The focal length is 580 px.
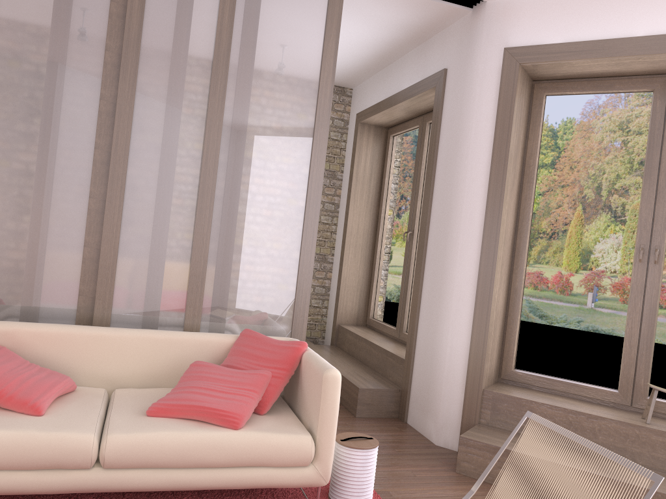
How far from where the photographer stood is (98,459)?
2637mm

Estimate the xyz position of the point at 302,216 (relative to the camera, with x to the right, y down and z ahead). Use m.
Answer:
(-0.20, -0.22, 3.84)

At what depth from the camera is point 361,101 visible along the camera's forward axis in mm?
6548

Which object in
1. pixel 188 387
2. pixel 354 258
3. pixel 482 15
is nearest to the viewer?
pixel 188 387

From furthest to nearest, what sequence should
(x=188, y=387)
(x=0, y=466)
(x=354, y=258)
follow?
1. (x=354, y=258)
2. (x=188, y=387)
3. (x=0, y=466)

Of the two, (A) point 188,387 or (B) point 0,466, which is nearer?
(B) point 0,466

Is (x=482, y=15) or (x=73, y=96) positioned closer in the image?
(x=73, y=96)

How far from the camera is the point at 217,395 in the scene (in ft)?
9.45

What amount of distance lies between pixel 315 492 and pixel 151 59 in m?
2.73

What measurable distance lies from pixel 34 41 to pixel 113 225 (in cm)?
117

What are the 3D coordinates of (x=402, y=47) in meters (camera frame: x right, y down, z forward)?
(0.64, -1.86, 5.29)

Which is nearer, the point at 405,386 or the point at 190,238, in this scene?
the point at 190,238

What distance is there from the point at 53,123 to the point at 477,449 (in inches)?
129

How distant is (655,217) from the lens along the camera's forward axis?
385 cm

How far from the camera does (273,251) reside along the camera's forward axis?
3.79 meters

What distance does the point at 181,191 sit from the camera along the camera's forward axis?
3.64 metres

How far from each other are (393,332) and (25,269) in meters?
3.50

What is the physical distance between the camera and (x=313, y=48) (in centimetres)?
382

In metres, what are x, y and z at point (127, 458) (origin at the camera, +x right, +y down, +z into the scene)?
(-0.90, 0.92, 2.54)

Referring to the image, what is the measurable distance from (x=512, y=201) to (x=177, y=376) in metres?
2.59

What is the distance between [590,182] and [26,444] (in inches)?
148

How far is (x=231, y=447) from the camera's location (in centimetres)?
268

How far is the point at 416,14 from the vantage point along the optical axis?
453 cm
